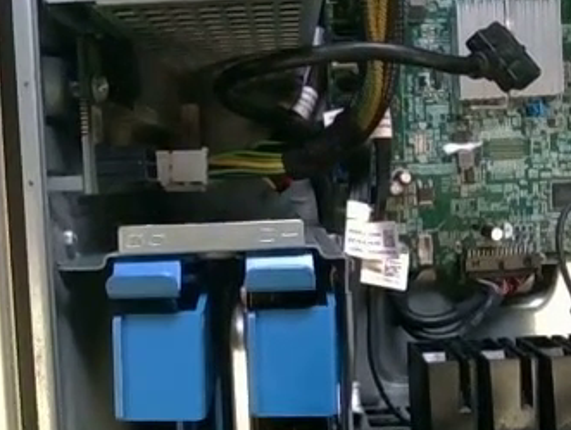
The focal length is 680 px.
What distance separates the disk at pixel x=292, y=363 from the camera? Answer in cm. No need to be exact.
16 centimeters.
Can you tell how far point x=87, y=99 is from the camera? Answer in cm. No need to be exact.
17 centimeters.
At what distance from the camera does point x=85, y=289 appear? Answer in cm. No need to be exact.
16 centimeters.
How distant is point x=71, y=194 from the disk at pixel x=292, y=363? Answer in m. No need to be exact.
0.07 meters.
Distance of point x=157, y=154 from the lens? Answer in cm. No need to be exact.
21 centimeters.
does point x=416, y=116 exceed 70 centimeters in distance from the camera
No.
